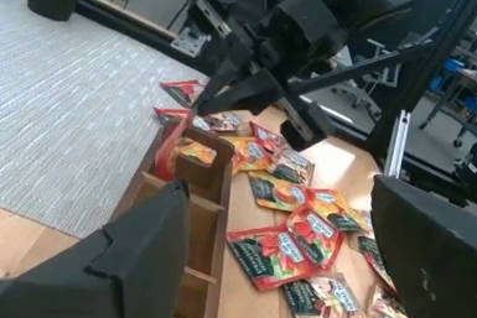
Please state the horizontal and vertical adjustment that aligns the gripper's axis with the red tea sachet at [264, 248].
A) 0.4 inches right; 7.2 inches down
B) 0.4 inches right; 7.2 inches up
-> A)
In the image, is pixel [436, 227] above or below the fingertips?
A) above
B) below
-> B)
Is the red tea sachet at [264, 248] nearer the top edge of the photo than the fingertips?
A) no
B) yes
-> A)
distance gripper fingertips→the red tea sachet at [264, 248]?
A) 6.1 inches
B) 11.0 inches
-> B)
